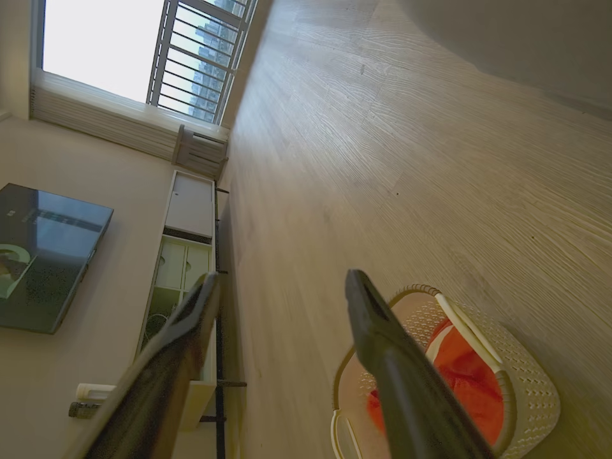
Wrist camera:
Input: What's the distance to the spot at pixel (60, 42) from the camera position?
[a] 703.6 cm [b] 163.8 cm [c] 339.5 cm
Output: [c] 339.5 cm
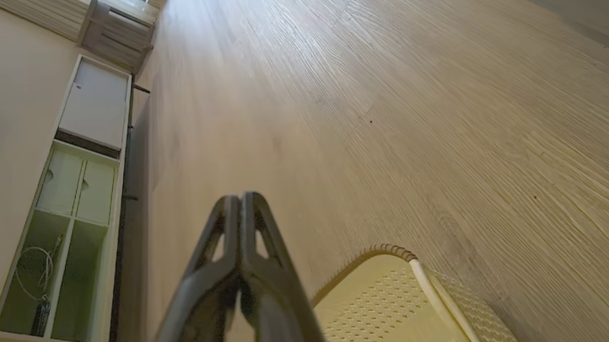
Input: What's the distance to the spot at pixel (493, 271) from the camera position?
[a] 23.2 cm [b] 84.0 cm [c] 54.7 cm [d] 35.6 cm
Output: [c] 54.7 cm
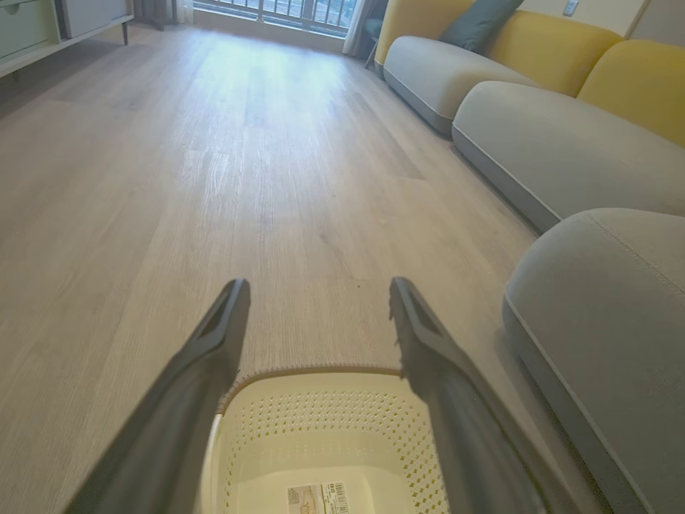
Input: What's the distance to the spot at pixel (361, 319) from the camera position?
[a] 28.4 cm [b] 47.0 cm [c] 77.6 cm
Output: [c] 77.6 cm
